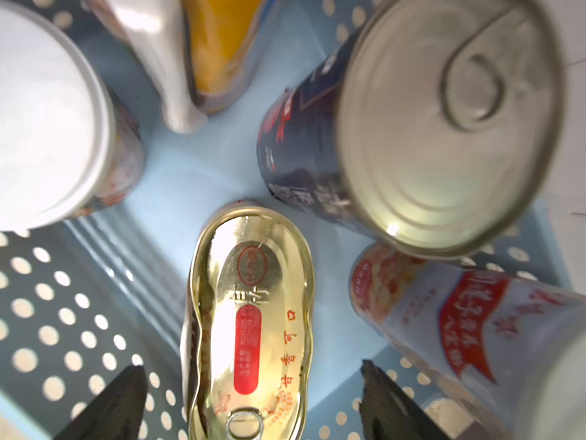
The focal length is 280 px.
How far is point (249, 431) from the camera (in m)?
0.15
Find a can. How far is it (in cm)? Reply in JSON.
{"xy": [407, 143], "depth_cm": 7.9}
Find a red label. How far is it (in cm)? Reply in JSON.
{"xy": [247, 317], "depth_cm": 14.7}
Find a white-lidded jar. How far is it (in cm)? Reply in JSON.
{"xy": [3, 141], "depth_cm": 8.9}
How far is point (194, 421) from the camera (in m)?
0.14
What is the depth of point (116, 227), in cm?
16.9
